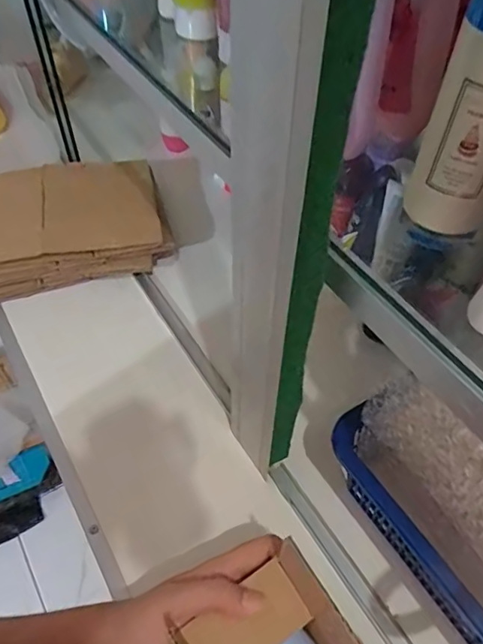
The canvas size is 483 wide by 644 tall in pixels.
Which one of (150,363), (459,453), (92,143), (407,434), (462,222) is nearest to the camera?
(462,222)

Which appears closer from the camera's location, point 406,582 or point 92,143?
point 406,582

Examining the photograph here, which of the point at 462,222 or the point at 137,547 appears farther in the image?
the point at 137,547

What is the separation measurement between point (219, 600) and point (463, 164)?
0.271 meters

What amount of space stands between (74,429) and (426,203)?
0.359m

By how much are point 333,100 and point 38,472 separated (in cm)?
141.0

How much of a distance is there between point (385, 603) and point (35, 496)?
1.255 meters

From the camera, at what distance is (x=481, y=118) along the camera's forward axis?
0.209 metres

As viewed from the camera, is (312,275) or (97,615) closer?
(312,275)

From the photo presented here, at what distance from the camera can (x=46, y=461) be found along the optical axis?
1.368m

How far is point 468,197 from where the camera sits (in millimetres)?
233

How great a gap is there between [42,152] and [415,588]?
818 mm

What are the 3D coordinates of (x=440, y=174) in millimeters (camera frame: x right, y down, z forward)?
(91, -67, 232)

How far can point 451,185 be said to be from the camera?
9.11 inches

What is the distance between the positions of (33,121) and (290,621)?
2.487ft

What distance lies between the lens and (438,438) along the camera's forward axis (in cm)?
29.9

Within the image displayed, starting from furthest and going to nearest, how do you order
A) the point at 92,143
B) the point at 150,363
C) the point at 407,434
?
the point at 92,143, the point at 150,363, the point at 407,434

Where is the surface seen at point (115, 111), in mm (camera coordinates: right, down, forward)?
(-227, -379, 939)

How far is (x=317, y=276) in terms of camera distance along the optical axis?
26.9cm

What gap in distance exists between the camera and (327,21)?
0.170 metres

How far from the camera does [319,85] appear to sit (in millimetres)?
184

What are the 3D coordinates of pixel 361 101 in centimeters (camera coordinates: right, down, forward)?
(6.8, -12.3, 28.7)

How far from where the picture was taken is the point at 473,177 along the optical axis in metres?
0.227
